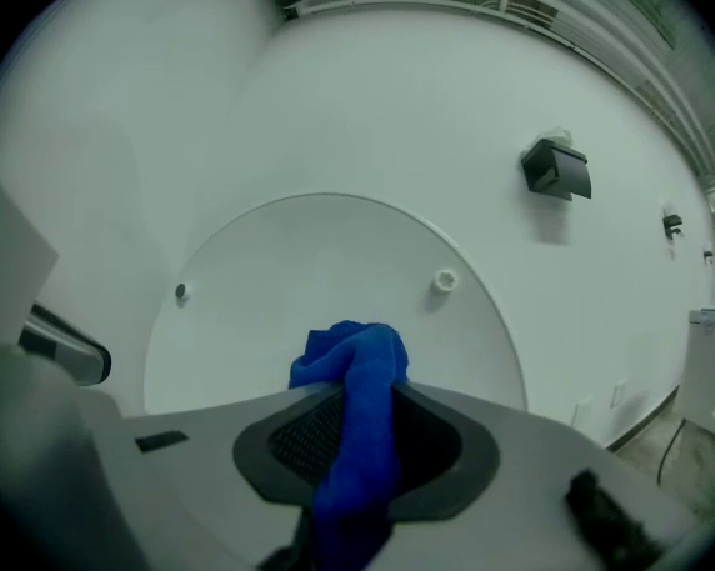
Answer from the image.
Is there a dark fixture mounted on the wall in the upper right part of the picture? Yes, there is.
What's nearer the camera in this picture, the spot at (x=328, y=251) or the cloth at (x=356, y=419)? cloth
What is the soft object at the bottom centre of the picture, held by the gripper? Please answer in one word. Cloth
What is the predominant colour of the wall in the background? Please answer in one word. White
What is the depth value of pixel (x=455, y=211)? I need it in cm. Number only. 39.1
